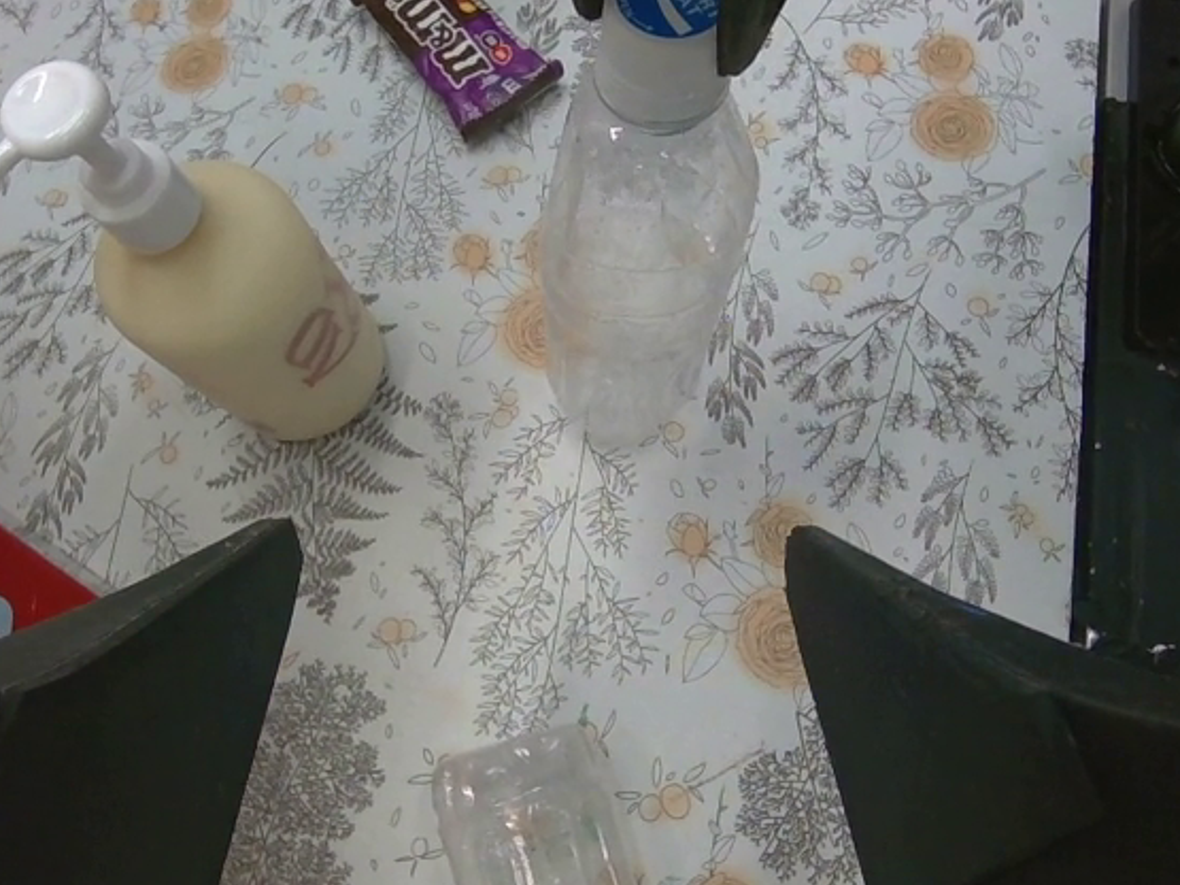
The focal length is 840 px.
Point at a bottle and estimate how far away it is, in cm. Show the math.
Location: (215, 275)
Endpoints: (124, 334), (246, 168)
Span in pixels = √((246 - 124)² + (334 - 168)²) = 206 px
True span ≈ 7.2 cm
Distance = focal length · true span / span in pixels = 840 · 7.2 / 206 = 29.4 cm
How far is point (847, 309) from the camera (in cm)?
37.8
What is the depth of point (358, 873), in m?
0.329
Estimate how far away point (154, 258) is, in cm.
27.1
